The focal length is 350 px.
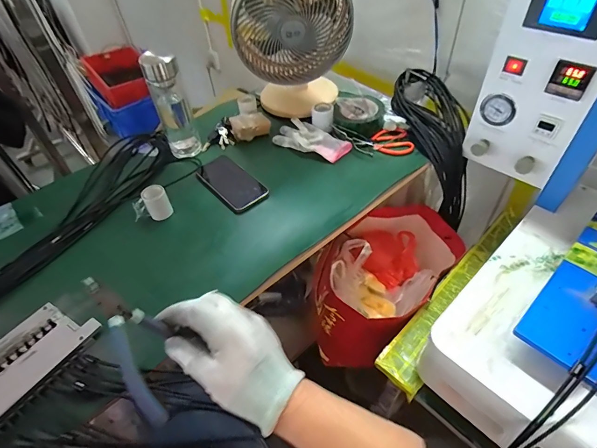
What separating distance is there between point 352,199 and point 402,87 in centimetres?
33.5

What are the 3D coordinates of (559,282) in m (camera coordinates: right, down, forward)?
(0.360, 0.081, 0.501)

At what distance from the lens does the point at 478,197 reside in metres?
1.093

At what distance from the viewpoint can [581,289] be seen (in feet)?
1.610

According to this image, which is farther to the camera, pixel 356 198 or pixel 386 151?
pixel 386 151

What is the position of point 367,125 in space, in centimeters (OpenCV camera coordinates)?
(14.2, -20.6, 74.0)

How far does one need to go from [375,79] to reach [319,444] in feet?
3.368

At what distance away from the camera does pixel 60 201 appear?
0.679 m

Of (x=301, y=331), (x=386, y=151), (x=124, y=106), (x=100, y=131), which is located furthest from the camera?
(x=124, y=106)

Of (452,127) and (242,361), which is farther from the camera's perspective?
(452,127)

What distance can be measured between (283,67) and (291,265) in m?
0.457

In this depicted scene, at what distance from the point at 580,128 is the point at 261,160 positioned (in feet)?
1.829

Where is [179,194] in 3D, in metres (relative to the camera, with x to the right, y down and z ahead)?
(-0.221, -0.055, 0.646)

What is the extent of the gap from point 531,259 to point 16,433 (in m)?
0.759

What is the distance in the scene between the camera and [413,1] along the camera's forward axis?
92.4cm

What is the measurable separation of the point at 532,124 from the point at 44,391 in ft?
2.669

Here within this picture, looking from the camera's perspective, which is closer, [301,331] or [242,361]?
[242,361]

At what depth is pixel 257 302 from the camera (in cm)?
96.4

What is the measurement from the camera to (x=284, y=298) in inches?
38.48

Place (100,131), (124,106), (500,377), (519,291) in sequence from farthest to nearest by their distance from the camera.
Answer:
(124,106)
(100,131)
(519,291)
(500,377)

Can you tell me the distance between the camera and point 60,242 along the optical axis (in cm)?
60.5

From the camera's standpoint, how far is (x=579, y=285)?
495 mm

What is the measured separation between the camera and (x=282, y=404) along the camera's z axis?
0.896 ft
